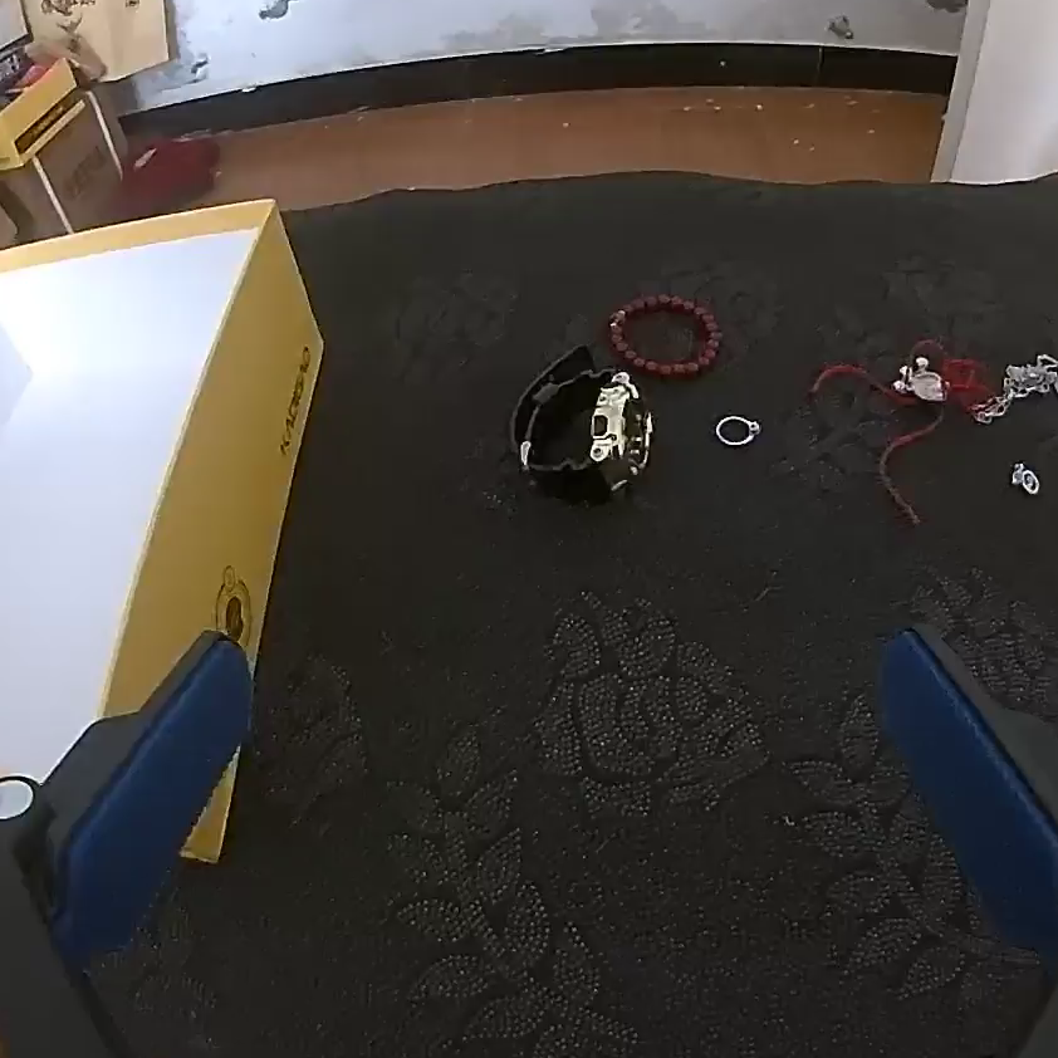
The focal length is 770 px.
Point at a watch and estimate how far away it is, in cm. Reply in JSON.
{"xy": [584, 420], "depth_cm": 37.7}
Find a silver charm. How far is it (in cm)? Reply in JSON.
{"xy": [1024, 380], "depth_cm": 40.6}
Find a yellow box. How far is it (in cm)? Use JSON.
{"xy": [60, 488], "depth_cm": 39.4}
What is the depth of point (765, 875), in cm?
25.1
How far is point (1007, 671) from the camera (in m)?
0.294
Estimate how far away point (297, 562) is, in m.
0.360
